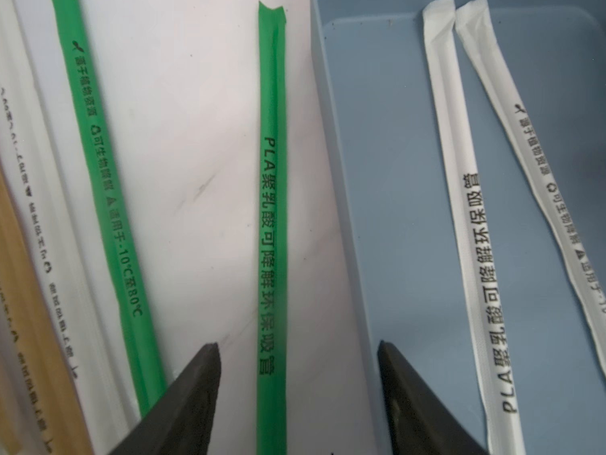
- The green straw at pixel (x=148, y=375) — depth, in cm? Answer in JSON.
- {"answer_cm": 9.9}
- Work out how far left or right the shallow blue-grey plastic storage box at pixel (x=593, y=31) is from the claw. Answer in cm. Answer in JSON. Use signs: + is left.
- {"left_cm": -15.8}
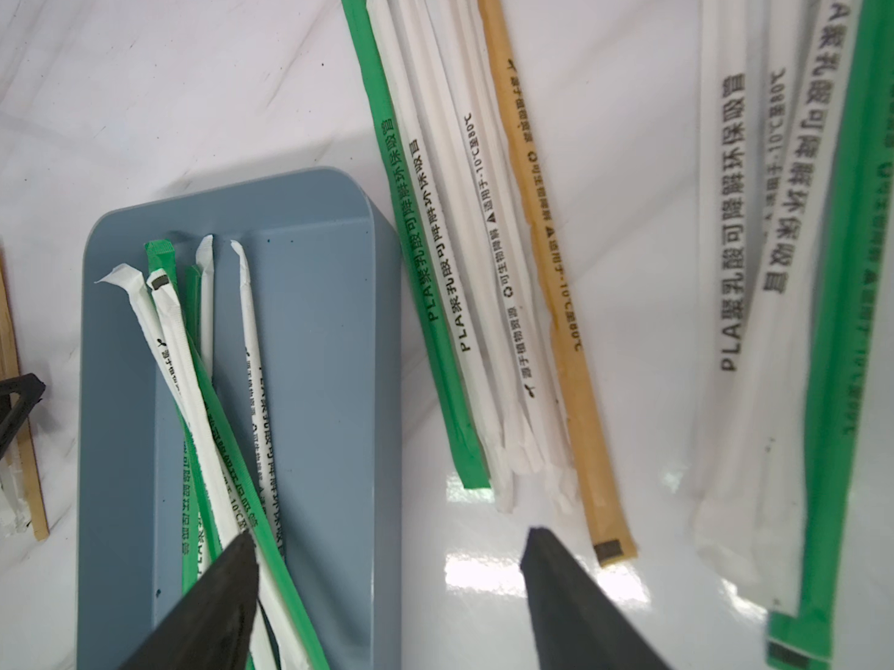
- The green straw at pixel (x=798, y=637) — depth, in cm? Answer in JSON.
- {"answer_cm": 12.6}
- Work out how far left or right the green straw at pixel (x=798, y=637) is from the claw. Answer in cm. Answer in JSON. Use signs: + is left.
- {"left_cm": -12.4}
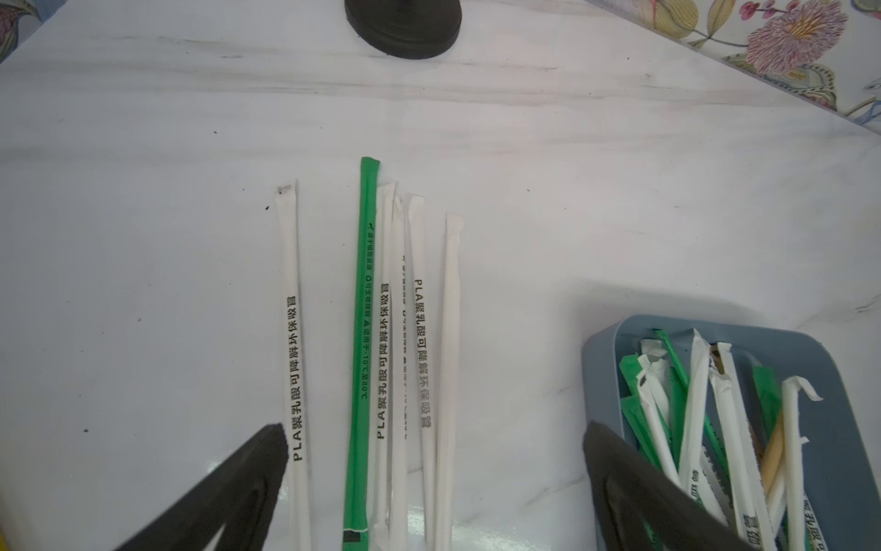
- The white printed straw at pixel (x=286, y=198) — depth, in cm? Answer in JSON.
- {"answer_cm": 22.1}
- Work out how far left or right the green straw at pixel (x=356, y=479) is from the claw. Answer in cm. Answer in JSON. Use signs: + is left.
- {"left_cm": 4.6}
